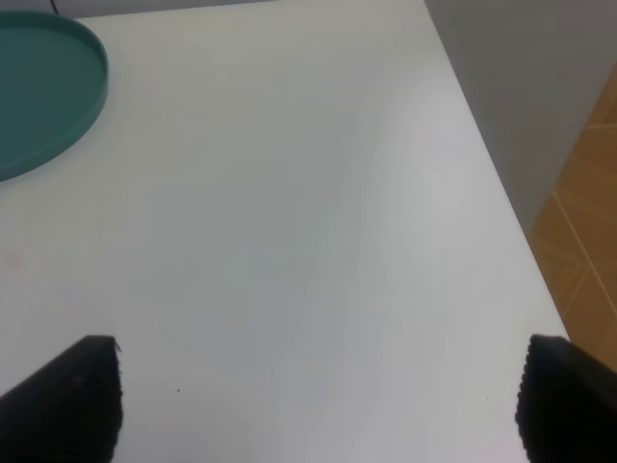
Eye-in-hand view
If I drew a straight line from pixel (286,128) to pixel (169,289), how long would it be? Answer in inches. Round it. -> roughly 8 inches
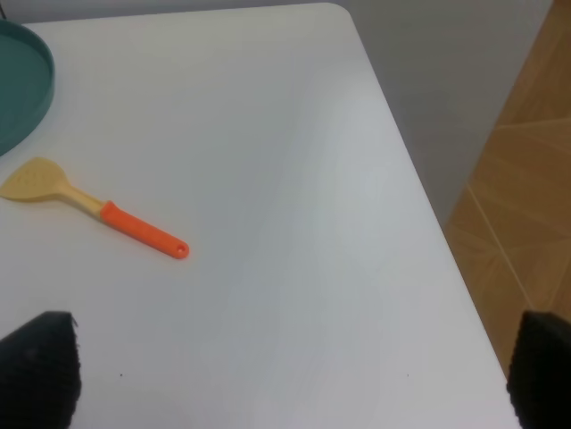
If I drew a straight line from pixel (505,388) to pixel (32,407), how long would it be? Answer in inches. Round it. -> roughly 14 inches
